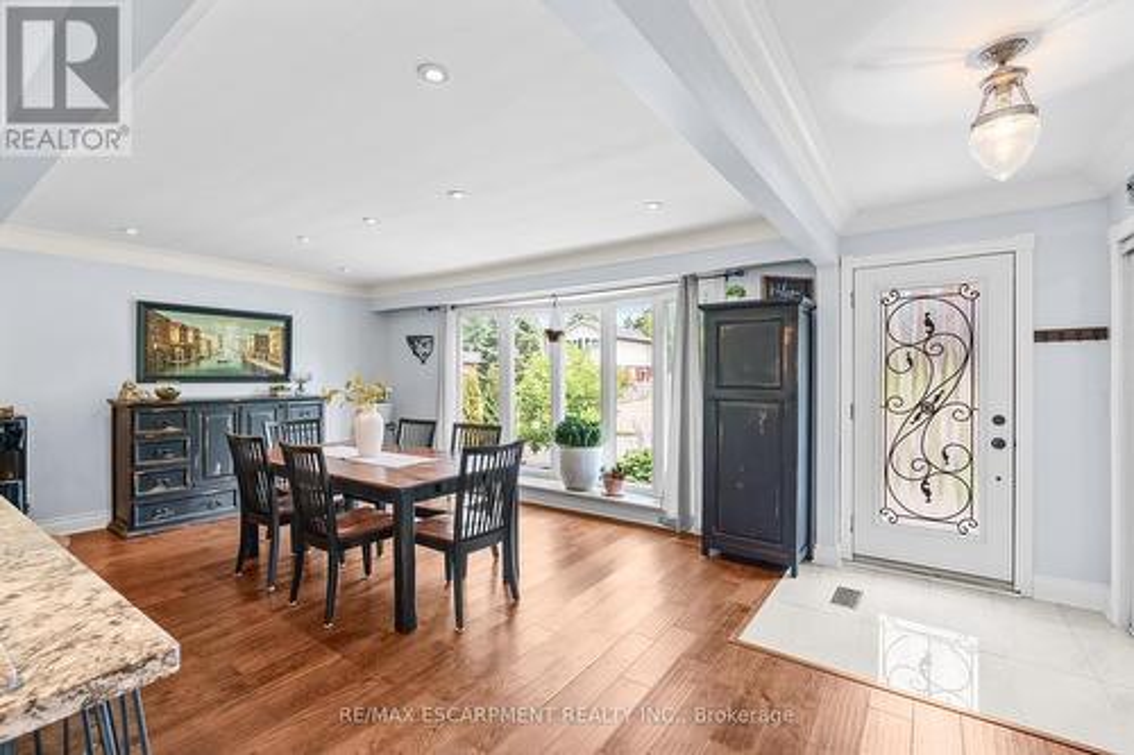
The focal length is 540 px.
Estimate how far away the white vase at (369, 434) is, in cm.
385.4
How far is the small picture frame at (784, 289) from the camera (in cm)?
394.9
